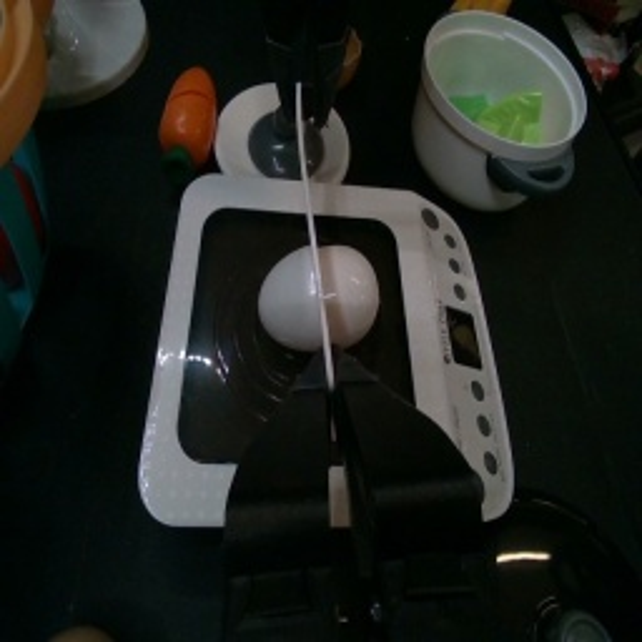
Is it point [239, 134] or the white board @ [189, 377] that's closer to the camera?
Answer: The white board @ [189, 377]
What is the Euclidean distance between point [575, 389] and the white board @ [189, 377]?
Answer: 25.6cm
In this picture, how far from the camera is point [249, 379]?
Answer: 20.8cm
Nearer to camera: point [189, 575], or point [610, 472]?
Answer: Point [189, 575]
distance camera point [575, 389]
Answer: 27.3cm
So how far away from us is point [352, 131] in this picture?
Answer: 35.0cm
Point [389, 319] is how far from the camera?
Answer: 24.0cm
